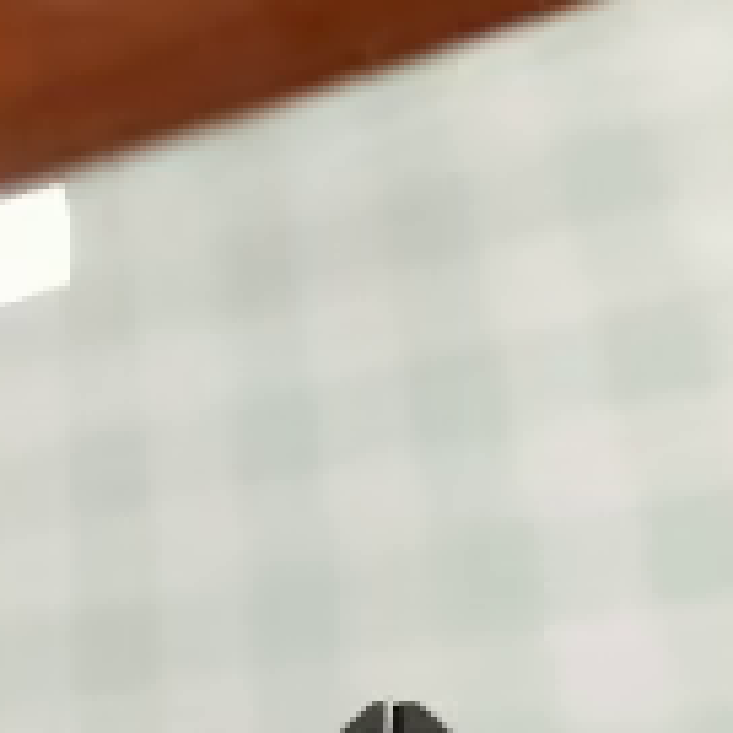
**Question:** Could you estimate how far the spot at pixel (137, 724) is from the camera (centimeters)?
**Answer:** Around 49.8 cm.

**Question:** At what distance from the camera does the spot at pixel (568, 218) appear (centimeters)?
**Answer:** Roughly 51.9 cm from the viewpoint.

**Question:** The spot at pixel (622, 611) is how far from the camera (centimeters)?
**Answer:** 45.0 cm or so.

